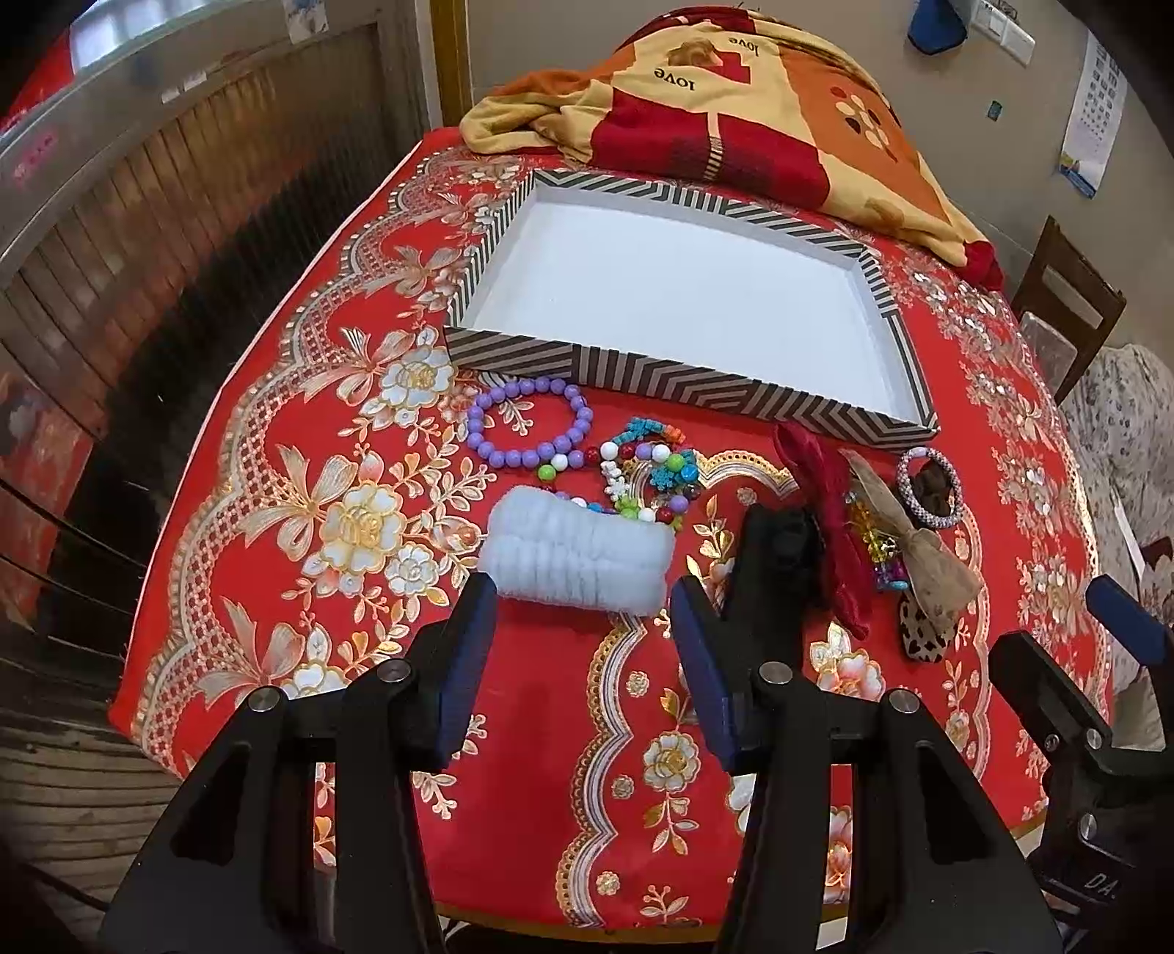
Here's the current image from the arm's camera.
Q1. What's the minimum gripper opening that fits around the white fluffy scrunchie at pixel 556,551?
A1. 4.2cm.

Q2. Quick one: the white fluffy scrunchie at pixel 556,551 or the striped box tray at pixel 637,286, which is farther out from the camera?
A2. The striped box tray.

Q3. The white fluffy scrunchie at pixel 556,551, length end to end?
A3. 7.8cm.

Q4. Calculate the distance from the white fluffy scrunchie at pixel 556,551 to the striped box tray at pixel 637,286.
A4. 22.2cm.

